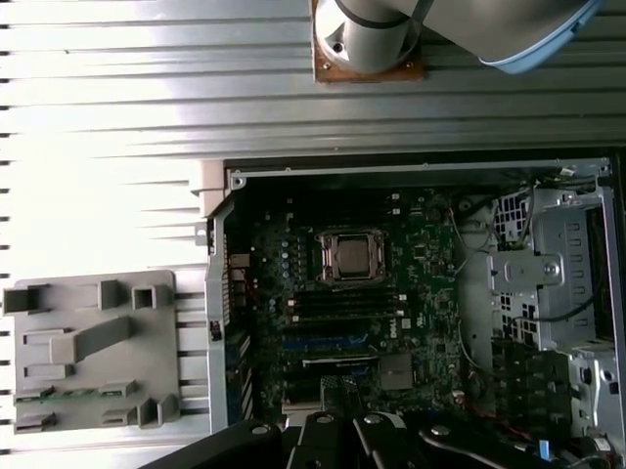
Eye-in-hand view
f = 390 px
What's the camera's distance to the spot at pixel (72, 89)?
0.554 m, roughly.
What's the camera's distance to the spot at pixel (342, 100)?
0.566 m, roughly.
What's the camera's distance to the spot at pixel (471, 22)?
0.381 m, roughly.
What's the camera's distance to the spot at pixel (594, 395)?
0.430 m, roughly.
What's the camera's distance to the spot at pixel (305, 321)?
0.519 m, roughly.
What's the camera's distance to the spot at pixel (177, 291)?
0.541 m, roughly.
